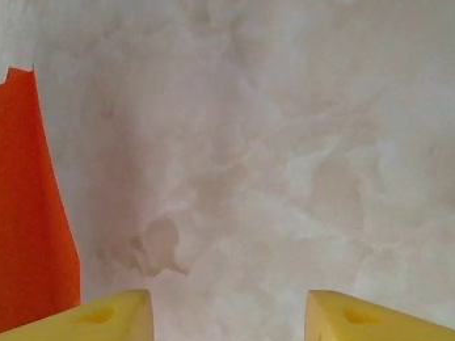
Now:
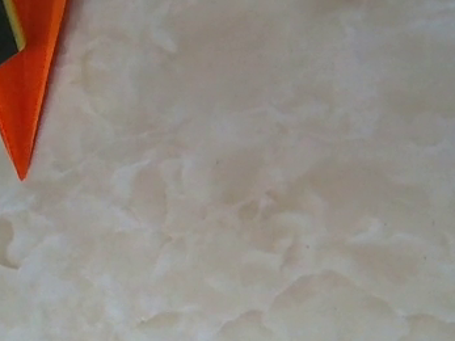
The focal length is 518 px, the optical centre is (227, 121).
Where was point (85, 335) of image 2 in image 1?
out of view
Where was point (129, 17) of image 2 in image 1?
out of view
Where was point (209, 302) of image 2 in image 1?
hidden
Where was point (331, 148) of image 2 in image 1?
out of view
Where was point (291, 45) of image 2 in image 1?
out of view
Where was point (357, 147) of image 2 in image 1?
out of view
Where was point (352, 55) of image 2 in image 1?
out of view
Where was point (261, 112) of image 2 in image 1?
out of view
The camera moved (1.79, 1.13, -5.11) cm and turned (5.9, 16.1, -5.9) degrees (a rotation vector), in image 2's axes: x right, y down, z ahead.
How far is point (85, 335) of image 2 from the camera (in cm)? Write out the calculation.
Match in image 1: out of view, so can't triangulate
Depth: about 22.9 cm
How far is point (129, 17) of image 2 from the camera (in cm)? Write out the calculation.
Match in image 1: out of view, so can't triangulate
Depth: about 24.6 cm
